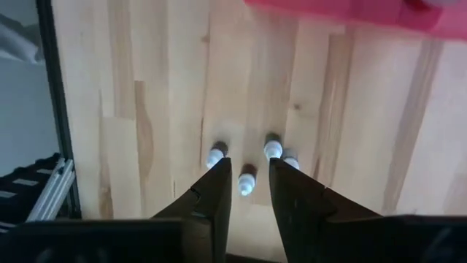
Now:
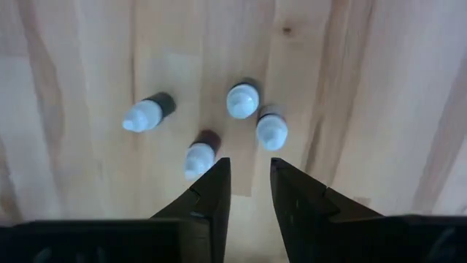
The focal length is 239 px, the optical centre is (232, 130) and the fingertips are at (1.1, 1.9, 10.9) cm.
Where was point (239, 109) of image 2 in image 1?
[270, 154]
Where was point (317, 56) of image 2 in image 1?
[315, 121]
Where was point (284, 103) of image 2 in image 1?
[296, 148]
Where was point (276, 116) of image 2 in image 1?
[291, 158]
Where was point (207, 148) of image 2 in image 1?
[251, 176]
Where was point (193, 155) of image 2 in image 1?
[244, 181]
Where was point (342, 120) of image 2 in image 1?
[332, 159]
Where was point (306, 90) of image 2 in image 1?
[309, 141]
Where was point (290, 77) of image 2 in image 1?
[299, 133]
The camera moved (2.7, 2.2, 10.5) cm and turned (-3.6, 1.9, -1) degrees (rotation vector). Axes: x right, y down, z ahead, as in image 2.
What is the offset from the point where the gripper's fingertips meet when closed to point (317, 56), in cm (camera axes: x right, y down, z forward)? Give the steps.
Same point in image 1: (315, 121)
Lens distortion: small
Without the rotation = (315, 121) rotated by (3.6, -1.9, 1) degrees = (307, 107)
Disparity in y = 107 - 56 = 51 px
Pixels from centre = 107 - 130 = -23 px
Depth = (focal length * move down - pixels from centre * move ahead) / disparity = (239 * 2.2 - (-23) * 10.5) / 51 = (525.8 - (-241.5)) / 51 = 767.3 / 51 = 15.0 cm
Right of the camera = (x - centre x) * depth / focal length = (317 - 232) * 15.0 / 239 = 5.3 cm
Down from the camera = (y - centre y) * depth / focal length = (56 - 130) * 15.0 / 239 = -4.6 cm
Offset = (right, down, depth) - fingertips = (5.3, -4.6, 15.0) - (1.1, 1.9, 10.9) = (4.2, -6.5, 4.1) cm
Between the fingers? no
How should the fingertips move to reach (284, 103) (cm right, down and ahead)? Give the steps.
Same point in image 1: (296, 148)
Lens distortion: small
Without the rotation = (296, 148) rotated by (3.6, -1.9, 1) degrees = (287, 134)
Disparity in y = 134 - 103 = 31 px
Pixels from centre = 134 - 130 = 4 px
Depth = (focal length * move down - pixels from centre * move ahead) / disparity = (239 * 2.2 - 4 * 10.5) / 31 = (525.8 - 42) / 31 = 483.8 / 31 = 15.6 cm
Right of the camera = (x - centre x) * depth / focal length = (284 - 232) * 15.6 / 239 = 3.4 cm
Down from the camera = (y - centre y) * depth / focal length = (103 - 130) * 15.6 / 239 = -1.8 cm
Offset = (right, down, depth) - fingertips = (3.4, -1.8, 15.6) - (1.1, 1.9, 10.9) = (2.3, -3.7, 4.7) cm
Between the fingers? no
